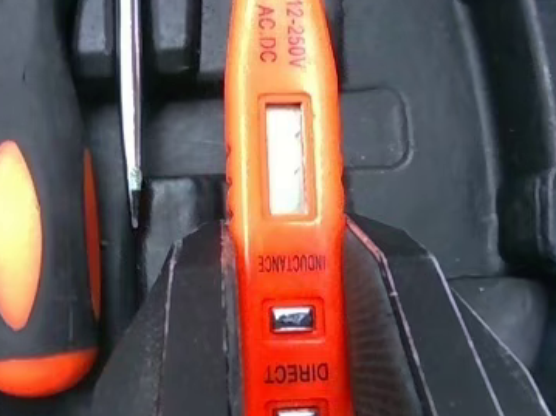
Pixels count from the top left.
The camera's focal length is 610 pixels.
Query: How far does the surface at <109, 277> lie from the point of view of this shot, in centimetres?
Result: 11.6 centimetres, roughly.
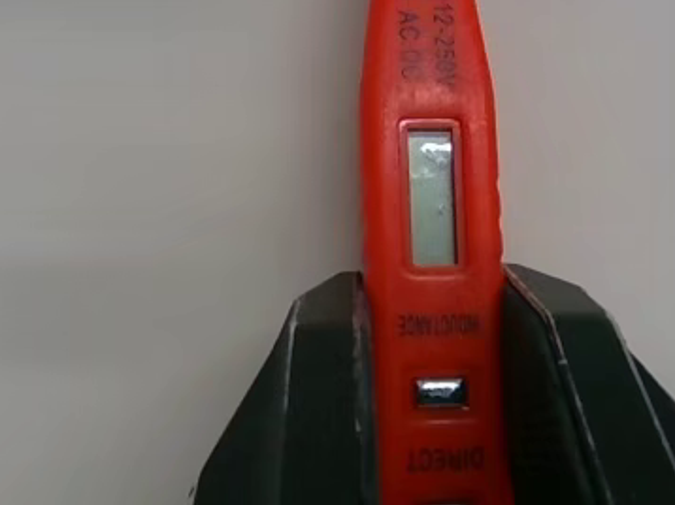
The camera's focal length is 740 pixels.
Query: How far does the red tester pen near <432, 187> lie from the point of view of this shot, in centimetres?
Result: 8.6 centimetres, roughly.
